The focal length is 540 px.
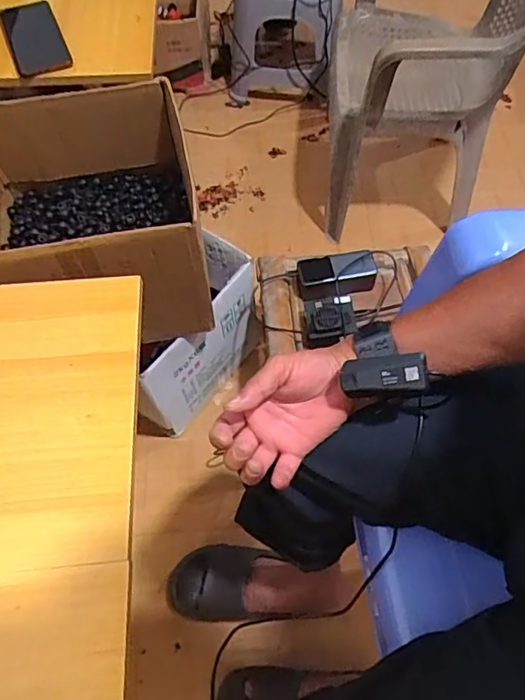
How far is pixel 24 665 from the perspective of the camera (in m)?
0.457

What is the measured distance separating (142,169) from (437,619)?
742 millimetres

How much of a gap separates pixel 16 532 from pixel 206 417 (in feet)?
1.927

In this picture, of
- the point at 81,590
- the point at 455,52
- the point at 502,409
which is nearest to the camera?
the point at 81,590

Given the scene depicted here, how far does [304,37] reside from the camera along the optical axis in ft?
5.193

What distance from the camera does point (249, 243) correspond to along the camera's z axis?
1.271m

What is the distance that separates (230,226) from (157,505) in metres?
0.656

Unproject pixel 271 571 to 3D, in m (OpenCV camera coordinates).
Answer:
(0.016, 0.349, 0.882)

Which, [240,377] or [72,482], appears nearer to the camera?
[72,482]

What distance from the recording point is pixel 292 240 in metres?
1.254

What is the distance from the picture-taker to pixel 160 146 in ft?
2.776

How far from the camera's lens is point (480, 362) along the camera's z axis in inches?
17.90

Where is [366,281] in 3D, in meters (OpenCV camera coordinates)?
(0.180, -0.119, 0.919)

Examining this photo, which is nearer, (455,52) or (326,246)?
(455,52)

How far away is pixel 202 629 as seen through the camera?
3.009 feet

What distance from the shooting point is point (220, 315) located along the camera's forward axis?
0.925 m

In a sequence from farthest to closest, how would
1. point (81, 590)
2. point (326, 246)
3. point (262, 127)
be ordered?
1. point (262, 127)
2. point (326, 246)
3. point (81, 590)

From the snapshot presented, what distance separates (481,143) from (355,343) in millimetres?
811

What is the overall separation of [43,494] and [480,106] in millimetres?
1005

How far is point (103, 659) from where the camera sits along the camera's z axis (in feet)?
1.493

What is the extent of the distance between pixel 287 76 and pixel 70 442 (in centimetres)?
122.4

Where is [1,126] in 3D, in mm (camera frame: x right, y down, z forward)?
(-361, -312, 764)
